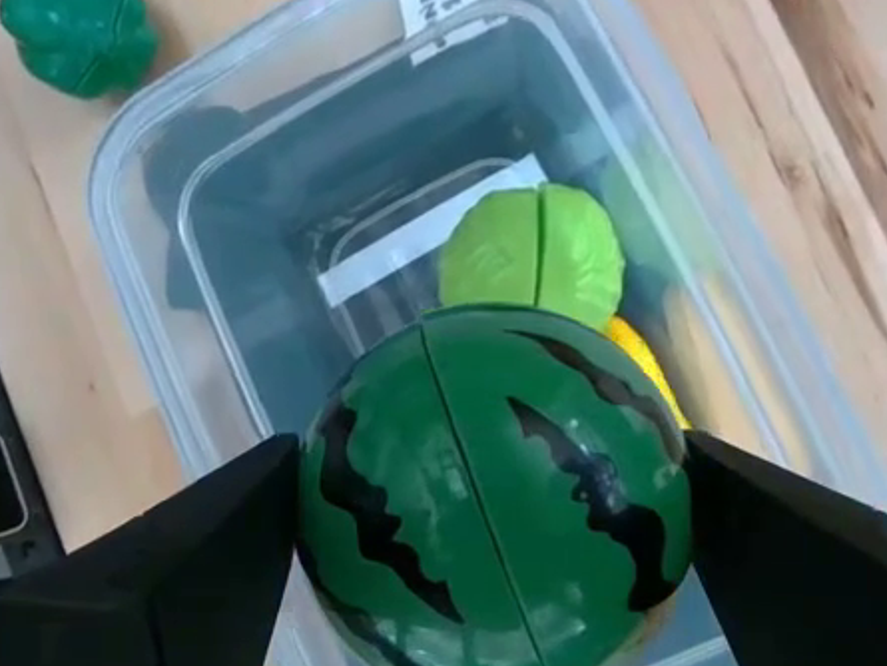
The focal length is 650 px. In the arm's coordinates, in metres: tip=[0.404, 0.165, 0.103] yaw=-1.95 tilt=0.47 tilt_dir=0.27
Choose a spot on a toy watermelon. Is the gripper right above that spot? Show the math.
Toy watermelon: at (493, 547)
Where the gripper would land: (497, 460)
Offset right in the image ≈ 0.005 m
Offset up in the image ≈ -0.005 m
Image right, in the arm's axes = (cos(yaw), sin(yaw)) = (cos(-1.95), sin(-1.95)) = (-0.370, -0.929)
Image up, in the arm's axes = (-sin(yaw), cos(yaw)) = (0.929, -0.370)
Move = offset right · image right + offset up · image up = 0.005 · (-0.370, -0.929) + (-0.005) · (0.929, -0.370) = (-0.006, -0.003) m
New position = tip + move = (0.404, 0.165) + (-0.006, -0.003) = (0.398, 0.162) m
Distance to move = √((-0.006)² + (-0.003)²) = 0.007 m
Lined up (within 0.02 m)? 0.007 < 0.02, so yes
